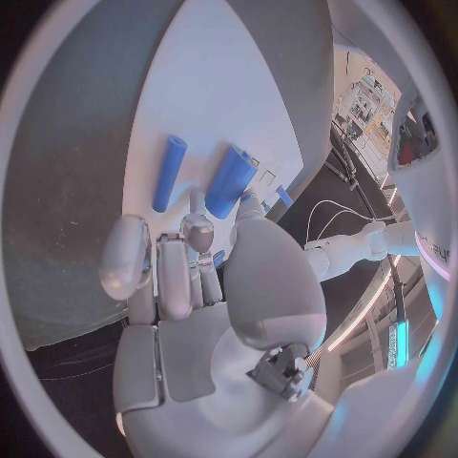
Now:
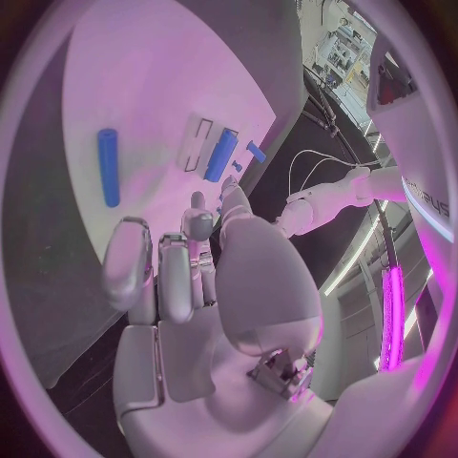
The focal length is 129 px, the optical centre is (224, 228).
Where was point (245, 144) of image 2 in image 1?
[275, 187]
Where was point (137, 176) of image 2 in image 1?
[185, 190]
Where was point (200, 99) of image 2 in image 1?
[252, 139]
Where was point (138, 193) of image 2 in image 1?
[181, 207]
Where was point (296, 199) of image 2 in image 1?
[313, 247]
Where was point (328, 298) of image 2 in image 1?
[331, 354]
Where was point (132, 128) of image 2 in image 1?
[195, 145]
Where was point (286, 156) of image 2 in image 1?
[306, 203]
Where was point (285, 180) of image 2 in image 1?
[304, 230]
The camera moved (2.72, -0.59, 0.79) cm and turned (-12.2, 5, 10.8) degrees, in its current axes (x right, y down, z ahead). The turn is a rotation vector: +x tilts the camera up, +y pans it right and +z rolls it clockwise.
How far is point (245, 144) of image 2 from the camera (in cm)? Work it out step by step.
In image 1: (275, 187)
Lens distortion: too large to triangulate
Depth ~ 25.4 cm
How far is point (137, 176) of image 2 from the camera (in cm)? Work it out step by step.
In image 1: (185, 190)
Lens distortion: too large to triangulate
Depth ~ 10.4 cm
